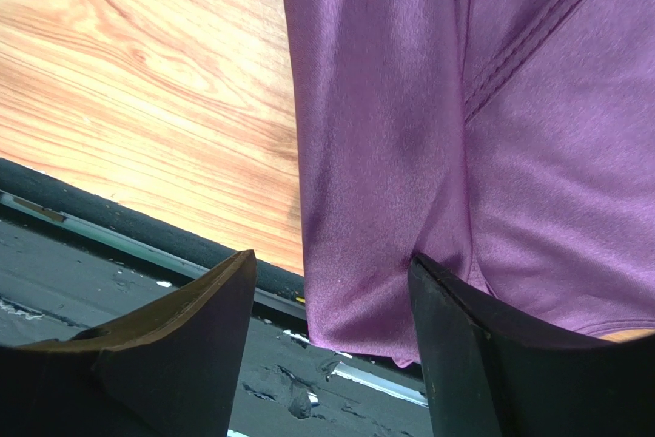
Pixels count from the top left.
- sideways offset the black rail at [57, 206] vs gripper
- From here, 143 millimeters left.
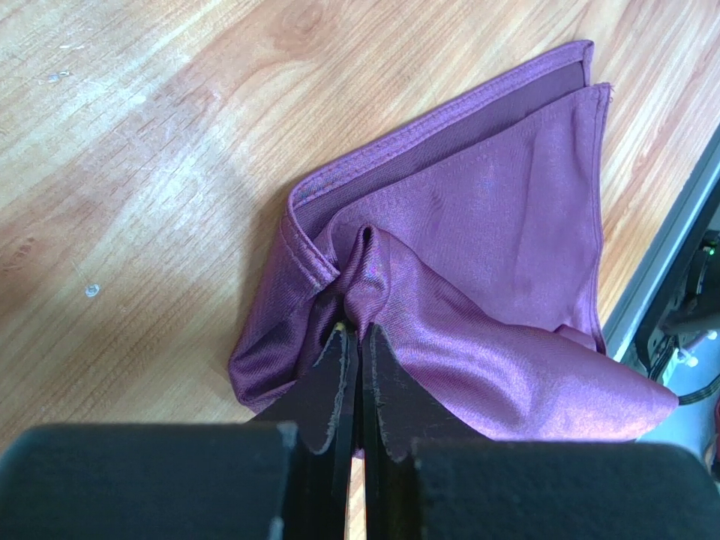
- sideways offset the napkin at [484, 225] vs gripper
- From here, 50 millimeters right.
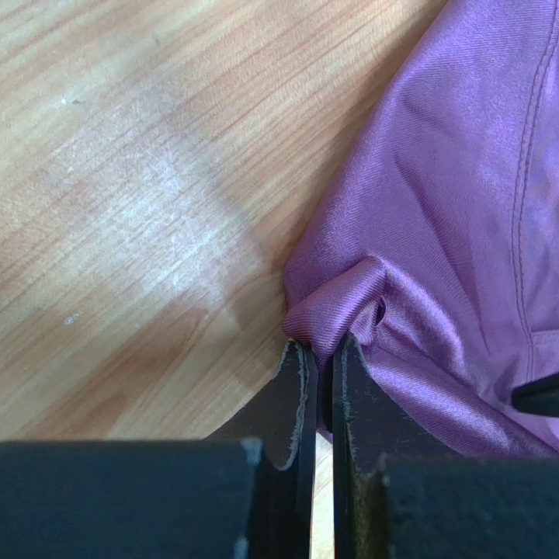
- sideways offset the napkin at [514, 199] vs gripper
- From here, 75 millimeters right.
